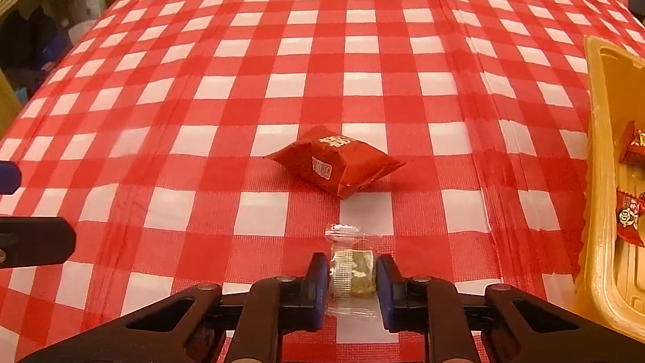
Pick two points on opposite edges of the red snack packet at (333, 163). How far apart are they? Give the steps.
Real span ≈ 3.0 cm
Opposite edges: (321, 187), (347, 137)
Apparent span = √((347 - 321)² + (187 - 137)²) = 56 px
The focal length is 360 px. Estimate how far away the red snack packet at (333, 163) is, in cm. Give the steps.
Depth = focal length · real span / apparent span = 360 · 3.0 / 56 = 19.3 cm
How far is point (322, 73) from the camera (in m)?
0.267
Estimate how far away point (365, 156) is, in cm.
18.1
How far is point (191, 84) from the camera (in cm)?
26.2
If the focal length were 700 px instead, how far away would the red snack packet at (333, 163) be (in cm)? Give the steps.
Depth = focal length · real span / apparent span = 700 · 3.0 / 56 = 37.5 cm
